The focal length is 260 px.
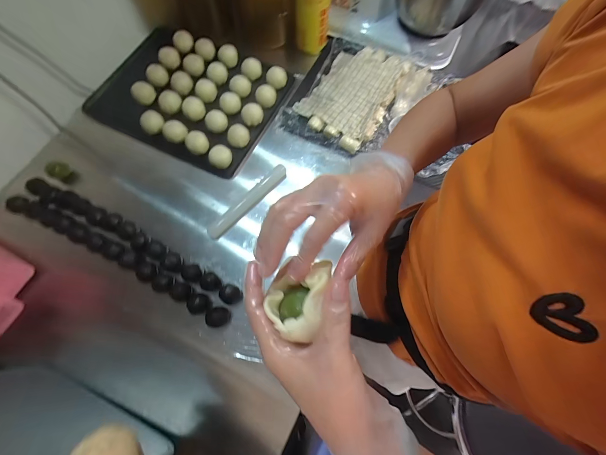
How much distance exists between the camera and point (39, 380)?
1.439ft

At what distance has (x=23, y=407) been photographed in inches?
14.74

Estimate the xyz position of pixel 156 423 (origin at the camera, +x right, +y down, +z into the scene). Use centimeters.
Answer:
(-25.9, 34.5, 46.6)

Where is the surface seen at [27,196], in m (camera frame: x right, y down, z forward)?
(-0.626, -0.071, 0.599)

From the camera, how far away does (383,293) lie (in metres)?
0.360

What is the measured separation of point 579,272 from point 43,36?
0.990 meters

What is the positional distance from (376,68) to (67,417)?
36.73 inches

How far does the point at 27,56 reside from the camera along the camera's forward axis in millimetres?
603

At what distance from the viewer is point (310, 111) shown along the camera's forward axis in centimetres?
67.4

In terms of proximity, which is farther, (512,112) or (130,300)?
(130,300)

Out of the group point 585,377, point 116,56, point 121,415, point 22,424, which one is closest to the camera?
point 585,377

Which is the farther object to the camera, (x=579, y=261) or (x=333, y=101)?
(x=333, y=101)

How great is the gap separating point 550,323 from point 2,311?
72.7 centimetres

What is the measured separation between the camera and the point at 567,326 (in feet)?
0.484

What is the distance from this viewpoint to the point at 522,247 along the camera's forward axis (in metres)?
0.179

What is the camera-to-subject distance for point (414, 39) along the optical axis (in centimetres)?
72.2

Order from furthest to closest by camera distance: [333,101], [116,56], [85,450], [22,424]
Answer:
[116,56]
[333,101]
[22,424]
[85,450]

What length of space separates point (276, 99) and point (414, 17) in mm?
417

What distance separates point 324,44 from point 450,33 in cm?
34.3

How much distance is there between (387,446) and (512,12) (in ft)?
6.263

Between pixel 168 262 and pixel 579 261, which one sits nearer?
pixel 579 261

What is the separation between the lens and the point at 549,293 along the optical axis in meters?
0.159

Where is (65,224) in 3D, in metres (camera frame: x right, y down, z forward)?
(-0.499, -0.006, 0.556)
